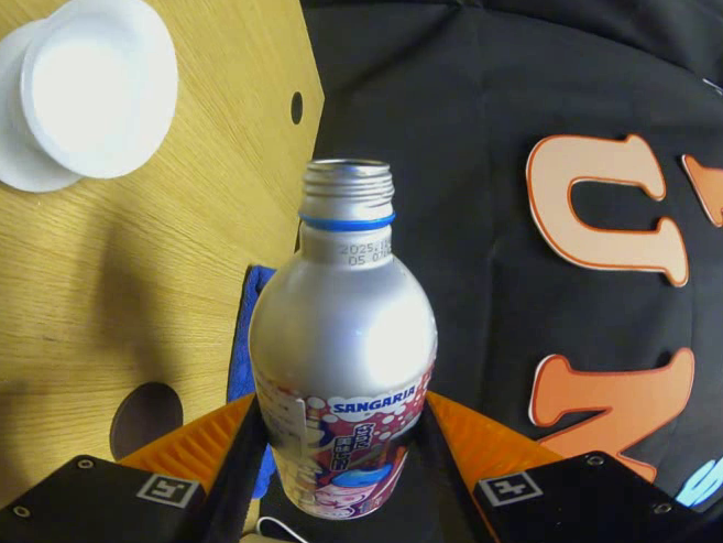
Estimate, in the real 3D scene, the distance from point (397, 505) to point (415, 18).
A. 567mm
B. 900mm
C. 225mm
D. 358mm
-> B.
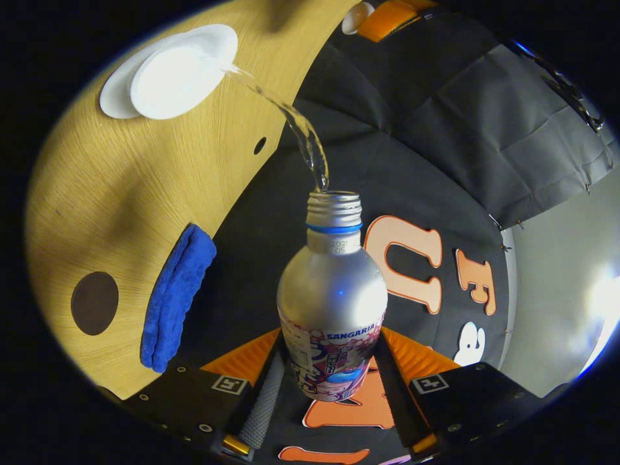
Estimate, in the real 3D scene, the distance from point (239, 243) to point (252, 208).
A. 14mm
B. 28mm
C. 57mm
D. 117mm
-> D.
